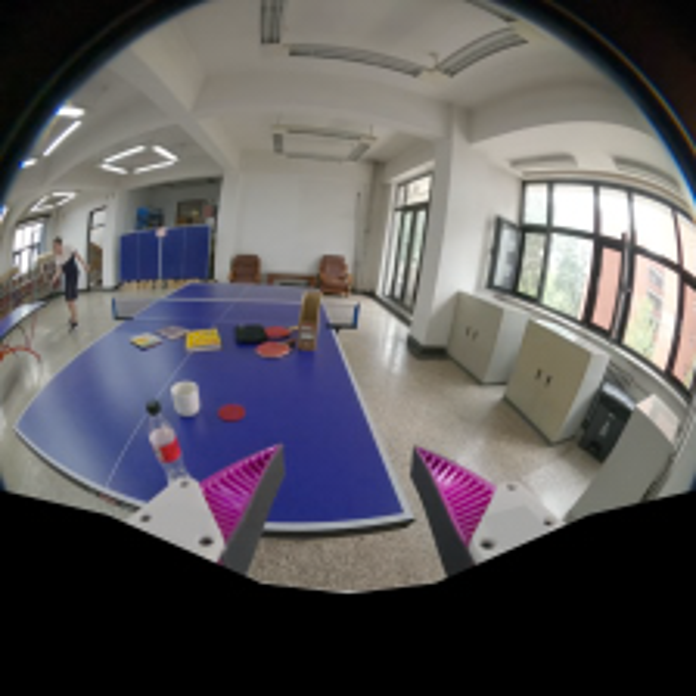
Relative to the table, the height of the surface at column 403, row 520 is 0.0 centimeters.
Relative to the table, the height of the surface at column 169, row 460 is 12.2 centimeters.
